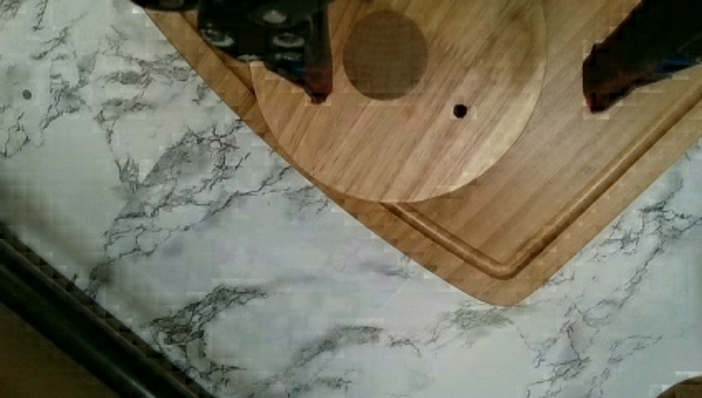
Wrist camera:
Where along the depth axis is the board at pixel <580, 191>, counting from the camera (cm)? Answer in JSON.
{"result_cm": 27.2}
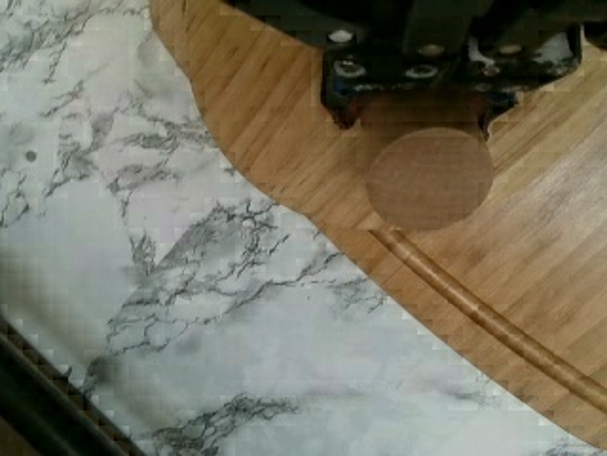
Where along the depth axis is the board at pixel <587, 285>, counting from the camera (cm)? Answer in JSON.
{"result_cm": 24.5}
